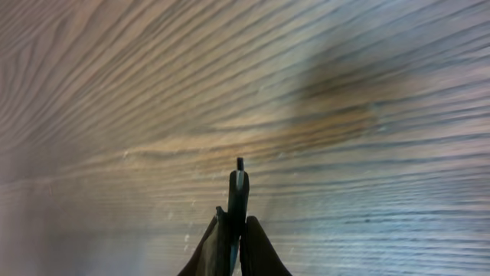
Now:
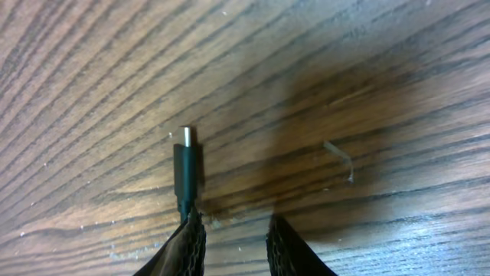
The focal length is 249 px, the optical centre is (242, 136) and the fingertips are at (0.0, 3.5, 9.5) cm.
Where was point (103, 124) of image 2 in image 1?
[212, 77]
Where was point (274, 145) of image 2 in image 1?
[335, 102]
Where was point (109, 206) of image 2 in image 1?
[200, 137]
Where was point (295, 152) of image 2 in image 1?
[349, 108]
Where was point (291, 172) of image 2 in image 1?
[343, 122]
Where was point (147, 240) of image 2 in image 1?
[225, 164]
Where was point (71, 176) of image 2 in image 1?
[177, 113]
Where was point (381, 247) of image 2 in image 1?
[394, 179]
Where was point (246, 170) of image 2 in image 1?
[311, 118]
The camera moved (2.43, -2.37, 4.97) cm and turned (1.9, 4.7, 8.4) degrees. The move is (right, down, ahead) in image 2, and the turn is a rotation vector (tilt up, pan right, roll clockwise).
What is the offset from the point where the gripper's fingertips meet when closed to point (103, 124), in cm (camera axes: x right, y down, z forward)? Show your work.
In image 1: (212, 77)
Lens distortion: small
Corrected for the turn = (212, 77) rotated by (-1.9, -4.7, -8.4) degrees = (184, 91)
Disparity in x = 184 - 103 = 81 px
Pixels from centre = 184 - 242 = -58 px
Depth = (focal length * move right - pixels from centre * move ahead) / disparity = (249 * 2.43 - (-58) * 4.97) / 81 = (605.07 - (-288.26)) / 81 = 893.33 / 81 = 11.0 cm
Right of the camera = (x - centre x) * depth / focal length = (103 - 242) * 11.0 / 249 = -6.1 cm
Down from the camera = (y - centre y) * depth / focal length = (124 - 136) * 11.0 / 249 = -0.5 cm
Offset = (right, down, depth) - fingertips = (-6.1, -0.5, 11.0) - (0.0, 3.5, 9.5) = (-6.1, -4.0, 1.5) cm
Between the fingers? no
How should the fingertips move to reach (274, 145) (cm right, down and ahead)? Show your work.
In image 1: (335, 102)
Lens distortion: small
Corrected for the turn = (335, 102) rotated by (-1.9, -4.7, -8.4) degrees = (307, 100)
Disparity in y = 100 - 145 = -45 px
Pixels from centre = 100 - 136 = -36 px
Depth = (focal length * move down - pixels from centre * move ahead) / disparity = (249 * (-2.37) - (-36) * 4.97) / (-45) = (-590.13 - (-178.92)) / (-45) = -411.21 / (-45) = 9.1 cm
Right of the camera = (x - centre x) * depth / focal length = (274 - 242) * 9.1 / 249 = 1.2 cm
Down from the camera = (y - centre y) * depth / focal length = (145 - 136) * 9.1 / 249 = 0.3 cm
Offset = (right, down, depth) - fingertips = (1.2, 0.3, 9.1) - (0.0, 3.5, 9.5) = (1.2, -3.2, -0.4) cm
Between the fingers? no
